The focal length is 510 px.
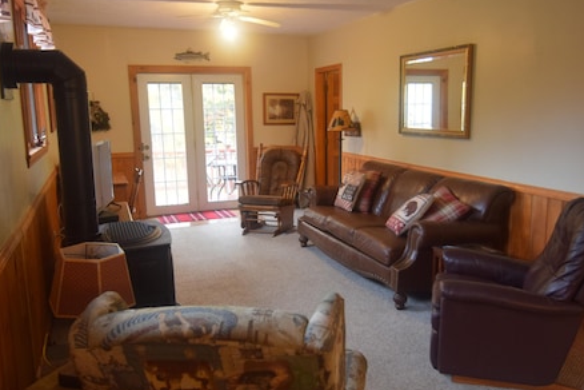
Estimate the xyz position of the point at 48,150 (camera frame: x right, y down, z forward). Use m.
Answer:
(-2.19, -0.40, 4.67)

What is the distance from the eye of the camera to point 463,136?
451cm

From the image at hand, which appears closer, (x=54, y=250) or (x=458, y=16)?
(x=54, y=250)

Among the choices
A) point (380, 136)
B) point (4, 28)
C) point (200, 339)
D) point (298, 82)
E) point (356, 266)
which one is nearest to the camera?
point (200, 339)

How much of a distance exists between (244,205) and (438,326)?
3697mm

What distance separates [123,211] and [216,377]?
375cm

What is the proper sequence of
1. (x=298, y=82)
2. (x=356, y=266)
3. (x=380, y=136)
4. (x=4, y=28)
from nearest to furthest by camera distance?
(x=4, y=28), (x=356, y=266), (x=380, y=136), (x=298, y=82)

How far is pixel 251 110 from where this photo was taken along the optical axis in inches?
301

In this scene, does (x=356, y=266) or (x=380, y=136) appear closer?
(x=356, y=266)

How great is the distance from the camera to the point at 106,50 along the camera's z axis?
6.79 metres

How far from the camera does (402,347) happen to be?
125 inches

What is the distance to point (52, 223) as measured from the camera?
414 cm

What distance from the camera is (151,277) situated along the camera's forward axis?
3.19m

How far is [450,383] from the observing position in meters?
2.74

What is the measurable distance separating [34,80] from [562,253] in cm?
297

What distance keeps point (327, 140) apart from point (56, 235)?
4548 millimetres

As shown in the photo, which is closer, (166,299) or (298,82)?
(166,299)

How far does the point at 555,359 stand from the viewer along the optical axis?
2560mm

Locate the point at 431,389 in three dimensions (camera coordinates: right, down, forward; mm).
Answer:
(749, 1041, 2695)

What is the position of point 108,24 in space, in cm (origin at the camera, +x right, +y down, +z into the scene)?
(-234, -217, 663)

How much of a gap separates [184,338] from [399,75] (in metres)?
4.76

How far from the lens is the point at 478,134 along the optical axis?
4.35 meters

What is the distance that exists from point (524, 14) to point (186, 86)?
15.6 ft
